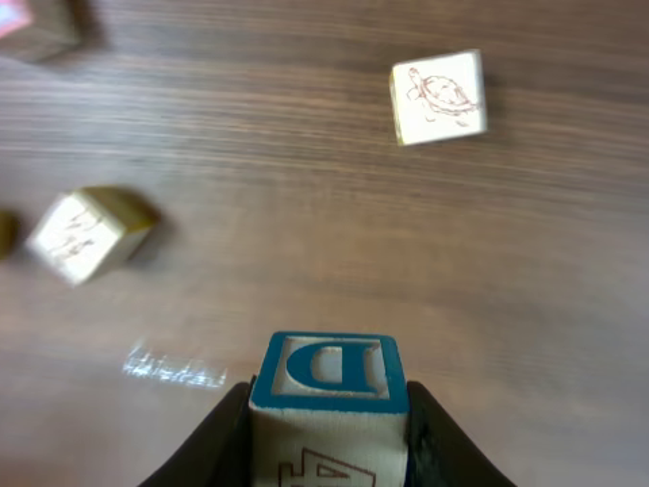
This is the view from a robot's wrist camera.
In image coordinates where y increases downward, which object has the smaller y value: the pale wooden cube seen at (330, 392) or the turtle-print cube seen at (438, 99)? The turtle-print cube.
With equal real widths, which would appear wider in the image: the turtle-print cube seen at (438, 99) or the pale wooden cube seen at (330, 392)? The pale wooden cube.
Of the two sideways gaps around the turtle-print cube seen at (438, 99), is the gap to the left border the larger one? Yes.
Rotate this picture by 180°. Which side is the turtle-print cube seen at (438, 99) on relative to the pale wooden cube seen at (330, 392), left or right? Left.
